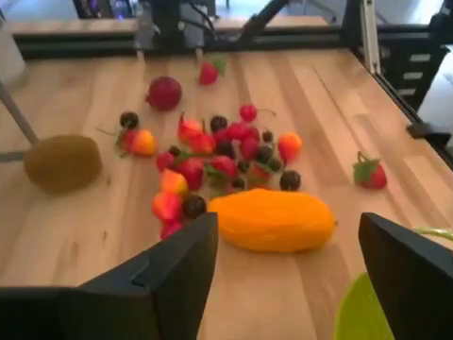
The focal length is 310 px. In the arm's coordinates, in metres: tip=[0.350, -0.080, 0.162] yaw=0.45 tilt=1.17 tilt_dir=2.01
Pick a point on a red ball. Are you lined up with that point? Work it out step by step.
Red ball: pixel (164, 94)
Where the gripper would land, going straight down: below the image
Offset right in the image ≈ -0.155 m
Offset up in the image ≈ 0.326 m
Image right, in the arm's axes = (cos(yaw), sin(yaw)) = (cos(0.45), sin(0.45)) = (0.900, 0.435)
Image up, in the arm's axes = (-sin(yaw), cos(yaw)) = (-0.435, 0.900)
Move = offset right × image right + offset up × image up = -0.155 × (0.900, 0.435) + 0.326 × (-0.435, 0.900) = (-0.281, 0.226) m
Goal = tip + move = (0.350, -0.080) + (-0.281, 0.226) = (0.069, 0.146) m
Length of the move = √((-0.281)² + 0.226²) = 0.361 m
Lined up (within 0.02 m)? 0.361 ≥ 0.02, so no
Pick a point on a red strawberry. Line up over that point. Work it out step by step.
Red strawberry: pixel (370, 174)
Where the gripper would land, going straight down: below the image
Offset right in the image ≈ 0.111 m
Offset up in the image ≈ 0.188 m
Image right, in the arm's axes = (cos(yaw), sin(yaw)) = (cos(0.45), sin(0.45)) = (0.900, 0.435)
Image up, in the arm's axes = (-sin(yaw), cos(yaw)) = (-0.435, 0.900)
Move = offset right × image right + offset up × image up = 0.111 × (0.900, 0.435) + 0.188 × (-0.435, 0.900) = (0.018, 0.217) m
Goal = tip + move = (0.350, -0.080) + (0.018, 0.217) = (0.368, 0.137) m
Length of the move = √(0.018² + 0.217²) = 0.218 m
Lined up before moving (within 0.02 m)? 0.218 ≥ 0.02, so no
